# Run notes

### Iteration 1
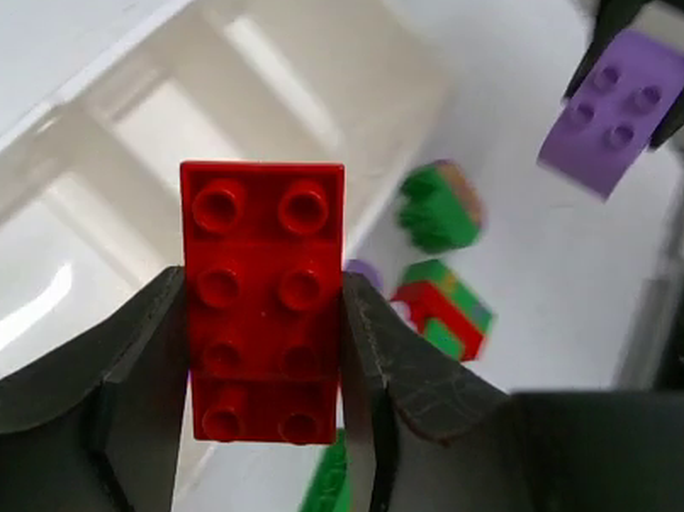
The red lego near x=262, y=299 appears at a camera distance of 134 millimeters.

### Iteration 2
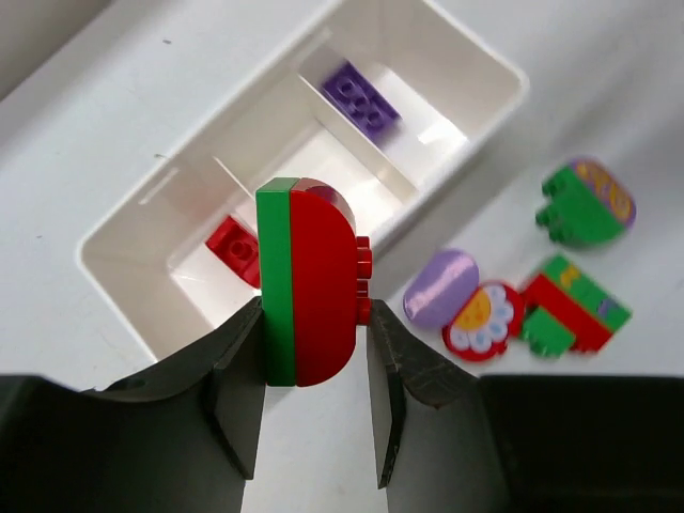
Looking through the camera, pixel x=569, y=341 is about 290 millimeters away.

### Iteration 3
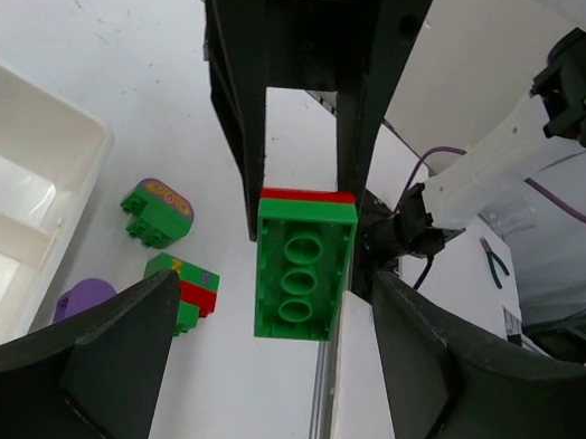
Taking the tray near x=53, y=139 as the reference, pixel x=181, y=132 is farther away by 166 millimeters.

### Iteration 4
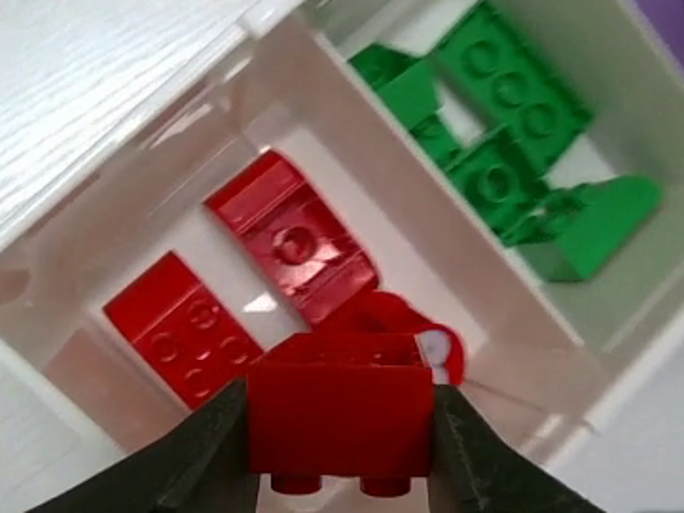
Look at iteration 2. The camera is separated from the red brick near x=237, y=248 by 343 millimeters.
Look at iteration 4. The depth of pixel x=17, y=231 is 170 millimeters.
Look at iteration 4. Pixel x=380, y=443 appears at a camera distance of 126 millimeters.
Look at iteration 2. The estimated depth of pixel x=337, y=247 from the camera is 121 millimeters.
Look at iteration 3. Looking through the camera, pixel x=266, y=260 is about 155 millimeters away.
